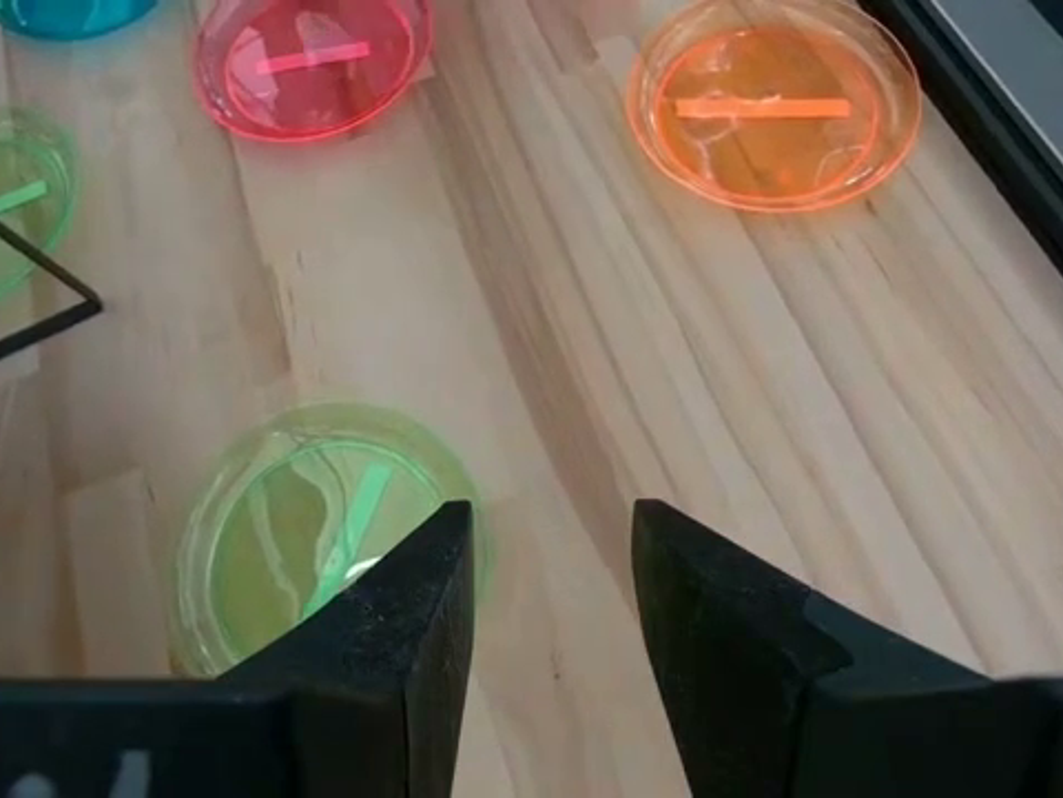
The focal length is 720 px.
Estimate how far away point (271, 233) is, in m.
0.421
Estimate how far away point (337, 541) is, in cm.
35.4
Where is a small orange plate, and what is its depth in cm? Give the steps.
Position in the image: (776, 91)
Endpoints: (630, 106), (920, 106)
Apparent span = 920 - 630 = 290 px
Real span ≈ 16.1 cm
Distance = focal length · real span / apparent span = 720 · 16.1 / 290 = 40.0 cm
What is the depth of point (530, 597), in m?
0.335
